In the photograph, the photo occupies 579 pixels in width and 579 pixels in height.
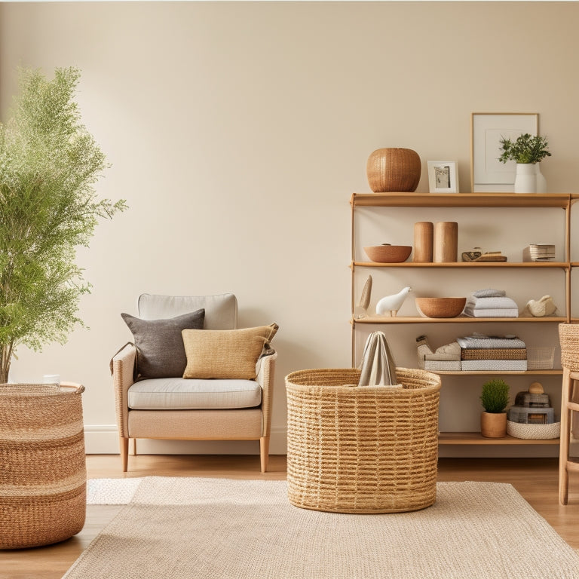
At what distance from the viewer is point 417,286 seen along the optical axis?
4.38 m

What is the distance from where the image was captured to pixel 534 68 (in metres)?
4.37

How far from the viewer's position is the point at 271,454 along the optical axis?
4.37 m

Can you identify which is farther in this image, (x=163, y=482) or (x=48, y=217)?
(x=163, y=482)

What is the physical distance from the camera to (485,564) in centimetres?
249

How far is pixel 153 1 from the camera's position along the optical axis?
438cm

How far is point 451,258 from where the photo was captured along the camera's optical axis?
4129 mm

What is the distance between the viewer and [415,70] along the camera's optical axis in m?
4.38

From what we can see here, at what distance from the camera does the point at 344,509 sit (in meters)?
3.02

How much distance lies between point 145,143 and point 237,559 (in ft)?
9.02

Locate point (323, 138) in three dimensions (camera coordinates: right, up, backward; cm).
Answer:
(21, 94, -440)

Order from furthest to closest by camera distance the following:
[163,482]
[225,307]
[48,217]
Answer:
[225,307], [163,482], [48,217]

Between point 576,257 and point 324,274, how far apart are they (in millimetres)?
1575

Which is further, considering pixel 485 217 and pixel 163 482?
pixel 485 217

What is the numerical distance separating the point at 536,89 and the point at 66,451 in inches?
136

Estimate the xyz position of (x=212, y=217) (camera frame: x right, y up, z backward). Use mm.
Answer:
(-484, 451, -4418)

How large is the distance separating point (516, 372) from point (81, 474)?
2461 millimetres

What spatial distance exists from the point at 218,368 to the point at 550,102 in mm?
2607

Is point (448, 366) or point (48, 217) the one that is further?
point (448, 366)

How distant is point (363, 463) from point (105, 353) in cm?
207

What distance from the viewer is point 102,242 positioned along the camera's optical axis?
174 inches

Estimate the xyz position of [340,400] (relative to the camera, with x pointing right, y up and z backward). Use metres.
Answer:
(0.22, -0.47, -3.01)

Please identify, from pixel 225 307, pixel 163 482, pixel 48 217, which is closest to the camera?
pixel 48 217
